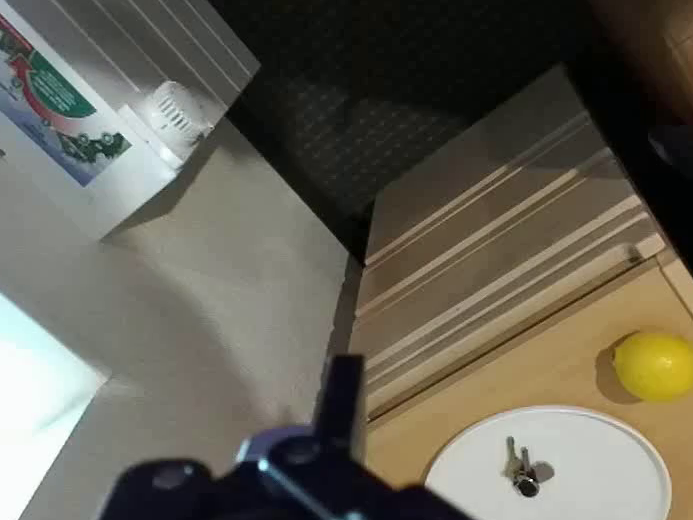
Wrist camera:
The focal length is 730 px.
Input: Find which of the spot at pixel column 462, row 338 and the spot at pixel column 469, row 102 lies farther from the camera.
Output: the spot at pixel column 469, row 102
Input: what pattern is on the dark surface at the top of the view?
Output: It has a grid of small light dots.
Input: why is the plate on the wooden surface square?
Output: It isn't square, the plate is round.
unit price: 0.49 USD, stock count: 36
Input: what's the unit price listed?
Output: 0.49 USD
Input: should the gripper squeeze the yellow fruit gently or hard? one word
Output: Gently
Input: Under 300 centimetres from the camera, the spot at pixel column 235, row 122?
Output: yes
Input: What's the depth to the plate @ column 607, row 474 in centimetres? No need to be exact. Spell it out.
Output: seventy-five centimetres
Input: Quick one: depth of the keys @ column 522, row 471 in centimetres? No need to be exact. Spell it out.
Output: seventy-four centimetres
